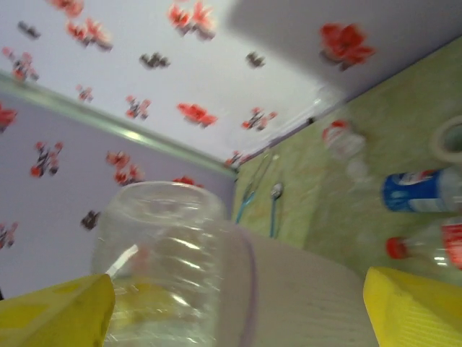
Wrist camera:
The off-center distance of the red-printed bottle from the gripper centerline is 0.239 meters to the right.
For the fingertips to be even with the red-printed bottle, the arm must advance 0.195 meters.
